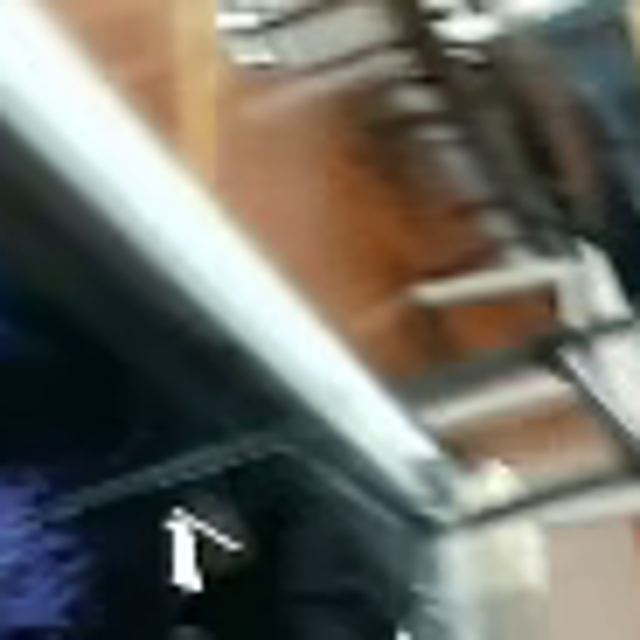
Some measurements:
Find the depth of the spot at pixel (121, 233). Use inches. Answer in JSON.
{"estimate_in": 40.3}

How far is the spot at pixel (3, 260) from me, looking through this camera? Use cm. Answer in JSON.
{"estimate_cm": 88.2}

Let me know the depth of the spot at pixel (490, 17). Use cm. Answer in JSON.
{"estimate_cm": 346.8}

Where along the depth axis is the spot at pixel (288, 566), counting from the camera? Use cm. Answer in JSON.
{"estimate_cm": 109.6}

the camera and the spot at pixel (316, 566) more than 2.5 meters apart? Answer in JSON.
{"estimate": false}

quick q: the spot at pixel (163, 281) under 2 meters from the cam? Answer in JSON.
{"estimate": true}

